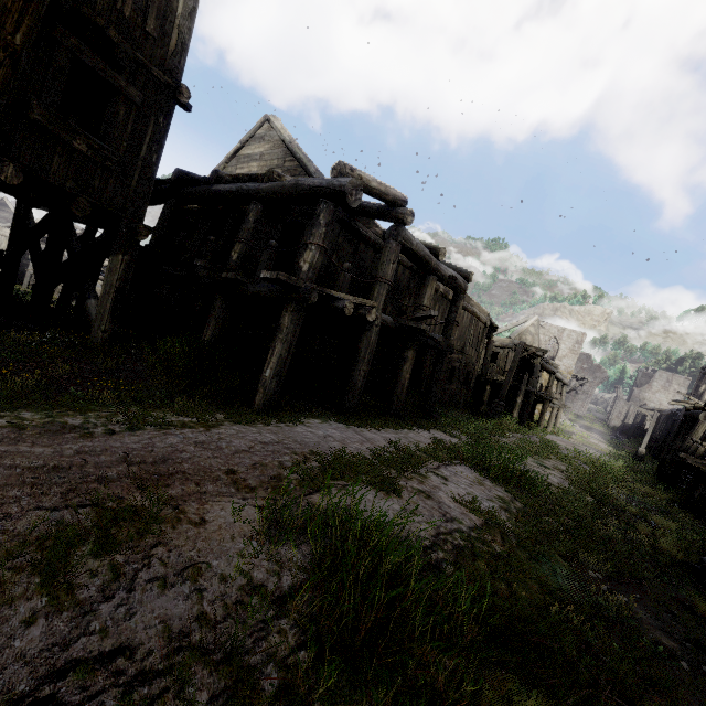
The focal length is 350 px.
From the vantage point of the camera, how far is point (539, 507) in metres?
5.87

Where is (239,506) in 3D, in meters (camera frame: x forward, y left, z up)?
(3.08, 0.99, -1.34)

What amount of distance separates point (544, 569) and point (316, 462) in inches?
119

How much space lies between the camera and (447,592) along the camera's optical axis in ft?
9.41

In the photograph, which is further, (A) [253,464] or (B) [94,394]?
(B) [94,394]

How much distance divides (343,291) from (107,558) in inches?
242

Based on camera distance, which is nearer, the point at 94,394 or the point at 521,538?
the point at 521,538

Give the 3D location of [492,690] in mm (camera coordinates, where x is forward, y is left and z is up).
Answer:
(2408, -952, -2299)

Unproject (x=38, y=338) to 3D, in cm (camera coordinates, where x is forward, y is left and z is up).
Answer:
(649, 579, 27)

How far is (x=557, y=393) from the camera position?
104 ft

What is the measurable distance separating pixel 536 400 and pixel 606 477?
20.0m

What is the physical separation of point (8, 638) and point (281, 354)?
5.21 metres

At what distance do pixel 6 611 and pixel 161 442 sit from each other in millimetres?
2189

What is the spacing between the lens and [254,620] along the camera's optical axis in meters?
2.05

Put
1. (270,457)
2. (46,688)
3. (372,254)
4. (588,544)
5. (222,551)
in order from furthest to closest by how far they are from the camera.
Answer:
(372,254) > (588,544) > (270,457) > (222,551) > (46,688)

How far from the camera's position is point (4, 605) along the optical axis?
1.86 m

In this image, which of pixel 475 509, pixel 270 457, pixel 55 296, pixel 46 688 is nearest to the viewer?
pixel 46 688

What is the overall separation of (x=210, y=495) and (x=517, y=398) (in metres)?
23.5

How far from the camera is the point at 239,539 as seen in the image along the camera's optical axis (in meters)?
2.87

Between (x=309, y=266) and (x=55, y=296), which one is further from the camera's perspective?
(x=55, y=296)

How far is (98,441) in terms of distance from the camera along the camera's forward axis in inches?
143

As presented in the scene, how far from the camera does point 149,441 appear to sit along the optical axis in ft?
12.8

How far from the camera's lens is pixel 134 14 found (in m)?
6.23
